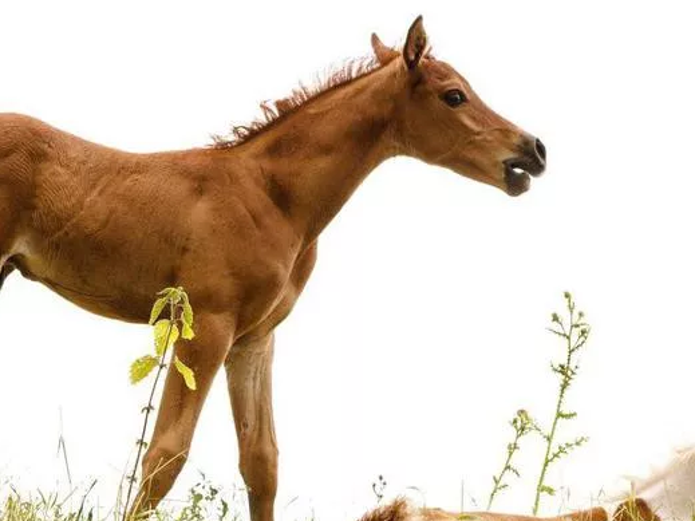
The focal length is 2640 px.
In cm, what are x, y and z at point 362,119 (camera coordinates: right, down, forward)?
(8, -73, 1376)

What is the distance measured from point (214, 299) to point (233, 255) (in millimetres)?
294

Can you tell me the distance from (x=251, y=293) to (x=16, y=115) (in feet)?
5.89

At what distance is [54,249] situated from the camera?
521 inches

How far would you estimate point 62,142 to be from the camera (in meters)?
13.7

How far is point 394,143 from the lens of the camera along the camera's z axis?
1391cm

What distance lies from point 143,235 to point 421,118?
5.36 ft

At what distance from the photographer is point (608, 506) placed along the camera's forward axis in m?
12.5

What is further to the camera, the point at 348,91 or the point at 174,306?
the point at 348,91

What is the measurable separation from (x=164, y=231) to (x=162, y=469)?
1.28m

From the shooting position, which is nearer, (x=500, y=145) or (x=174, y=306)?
(x=174, y=306)

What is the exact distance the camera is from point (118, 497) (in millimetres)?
11584

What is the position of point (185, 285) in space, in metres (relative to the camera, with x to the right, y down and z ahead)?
(-0.78, 0.12, 12.79)

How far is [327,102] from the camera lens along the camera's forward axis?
14.0 metres

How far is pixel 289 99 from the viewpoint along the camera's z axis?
1419 centimetres

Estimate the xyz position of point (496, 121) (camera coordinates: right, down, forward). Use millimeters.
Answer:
(775, -726, 13736)

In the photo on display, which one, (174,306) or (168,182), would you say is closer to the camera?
(174,306)

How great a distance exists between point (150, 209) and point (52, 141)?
0.79 meters

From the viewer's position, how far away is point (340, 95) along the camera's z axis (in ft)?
45.9

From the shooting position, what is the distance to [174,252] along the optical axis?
1297cm

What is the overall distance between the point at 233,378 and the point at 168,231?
118 centimetres
